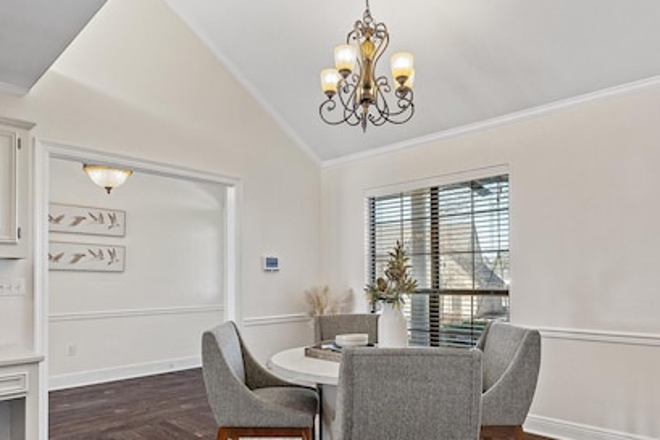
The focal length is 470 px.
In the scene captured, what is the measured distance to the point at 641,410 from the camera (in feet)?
9.89

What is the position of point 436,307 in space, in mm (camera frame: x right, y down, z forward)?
(981, 819, 4305)

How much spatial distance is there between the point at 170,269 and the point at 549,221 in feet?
14.7

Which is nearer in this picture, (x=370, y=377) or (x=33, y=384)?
(x=370, y=377)

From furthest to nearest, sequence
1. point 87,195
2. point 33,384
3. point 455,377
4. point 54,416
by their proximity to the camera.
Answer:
1. point 87,195
2. point 54,416
3. point 33,384
4. point 455,377

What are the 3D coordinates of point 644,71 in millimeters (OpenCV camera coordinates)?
(2027, -939, 3190)

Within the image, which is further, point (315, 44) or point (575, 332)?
point (315, 44)

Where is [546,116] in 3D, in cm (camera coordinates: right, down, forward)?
(163, -76, 369)

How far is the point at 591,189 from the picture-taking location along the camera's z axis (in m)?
3.39

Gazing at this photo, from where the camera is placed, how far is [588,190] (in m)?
3.41

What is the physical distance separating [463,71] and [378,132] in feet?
3.73

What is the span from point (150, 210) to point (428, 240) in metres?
3.51

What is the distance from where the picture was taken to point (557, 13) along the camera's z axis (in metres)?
3.11

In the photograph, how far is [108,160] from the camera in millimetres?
3664

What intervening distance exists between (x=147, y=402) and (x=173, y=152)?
2317 mm

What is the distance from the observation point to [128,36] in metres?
3.94

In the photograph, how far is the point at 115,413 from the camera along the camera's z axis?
388 cm

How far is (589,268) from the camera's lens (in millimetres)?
3341

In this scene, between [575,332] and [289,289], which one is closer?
[575,332]

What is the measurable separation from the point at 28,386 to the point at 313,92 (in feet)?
10.8

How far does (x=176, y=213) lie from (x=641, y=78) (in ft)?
16.6

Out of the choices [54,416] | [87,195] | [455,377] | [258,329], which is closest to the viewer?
[455,377]

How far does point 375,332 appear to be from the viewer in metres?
3.31
